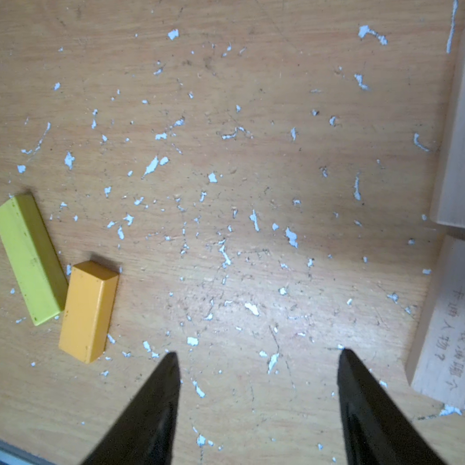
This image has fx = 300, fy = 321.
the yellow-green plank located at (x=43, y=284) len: 8.9 centimetres
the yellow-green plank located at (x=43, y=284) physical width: 3.3 centimetres
